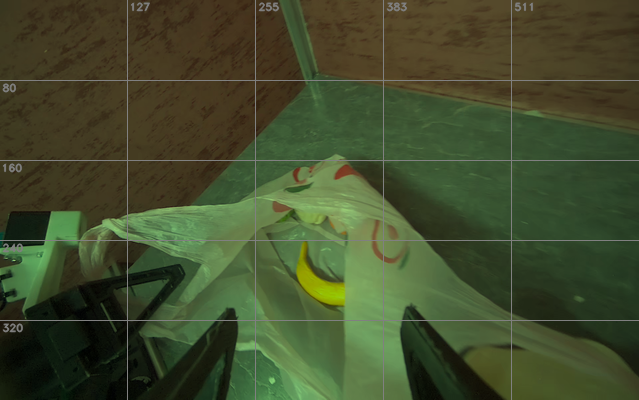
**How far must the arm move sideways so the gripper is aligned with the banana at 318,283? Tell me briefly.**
Roughly 0.007 m to the right for the banana at 318,283.

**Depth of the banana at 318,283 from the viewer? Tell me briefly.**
Around 0.339 m.

